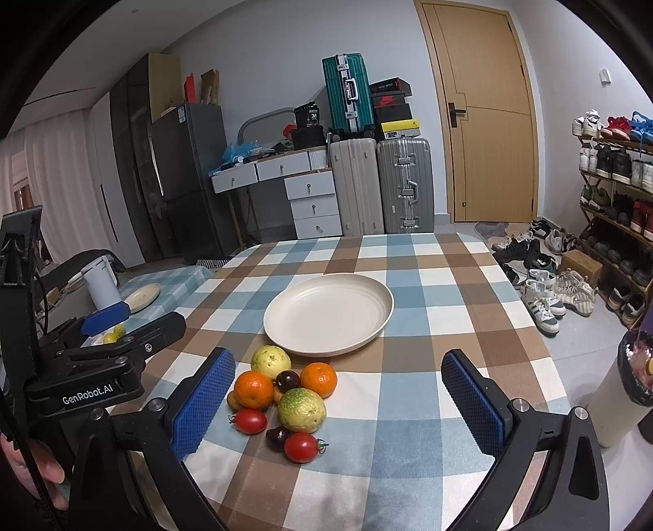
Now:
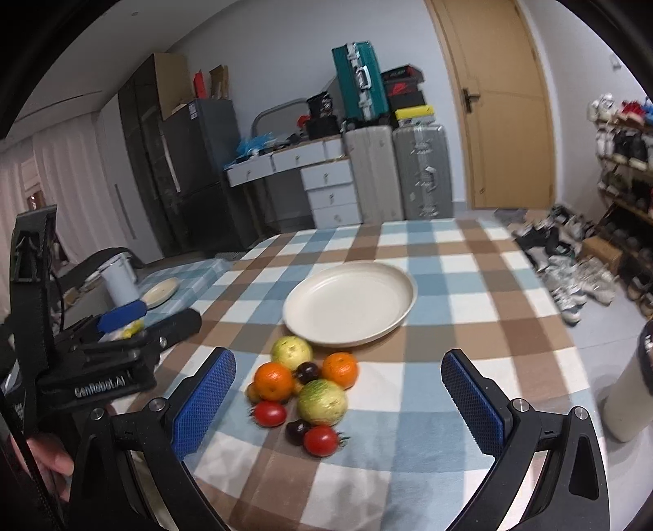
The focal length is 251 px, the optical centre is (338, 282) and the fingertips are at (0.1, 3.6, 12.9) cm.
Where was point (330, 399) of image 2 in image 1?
[309, 407]
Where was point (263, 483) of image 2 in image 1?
[245, 489]
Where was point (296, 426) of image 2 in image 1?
[276, 433]
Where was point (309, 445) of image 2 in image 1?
[290, 452]
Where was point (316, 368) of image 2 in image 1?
[296, 376]
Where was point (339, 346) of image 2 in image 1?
[317, 356]
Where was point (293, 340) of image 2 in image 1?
[273, 349]
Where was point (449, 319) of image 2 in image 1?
[427, 330]
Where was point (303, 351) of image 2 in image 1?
[283, 360]
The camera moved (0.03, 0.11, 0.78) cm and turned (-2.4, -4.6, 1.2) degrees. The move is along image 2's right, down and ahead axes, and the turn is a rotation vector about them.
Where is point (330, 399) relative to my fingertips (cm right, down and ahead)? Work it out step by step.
In image 1: (309, 407)
Lens distortion: small
With the camera's turn undone = (309, 407) rotated by (2.4, 4.6, -1.2) degrees = (332, 394)
Shift in y = 394 - 399 = -5 px, too small to triangulate
Depth ~ 22.2 cm
Right of the camera ~ -0.7 cm
Down from the camera ~ 11.2 cm
From the fingertips = (right, down, depth) - fingertips = (-0.7, 11.2, 22.2) - (0.1, 3.6, 12.9) = (-0.8, 7.6, 9.3) cm
If I closed now, would that point be between the fingertips? no
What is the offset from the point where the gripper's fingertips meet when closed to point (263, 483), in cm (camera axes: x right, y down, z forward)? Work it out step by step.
In image 1: (245, 489)
Lens distortion: too large to triangulate
Depth ~ 18.3 cm
Right of the camera ~ -7.5 cm
Down from the camera ~ 20.1 cm
From the fingertips = (right, down, depth) - fingertips = (-7.5, 20.1, 18.3) - (0.1, 3.6, 12.9) = (-7.6, 16.5, 5.4) cm
If I closed now, would that point be between the fingertips? no
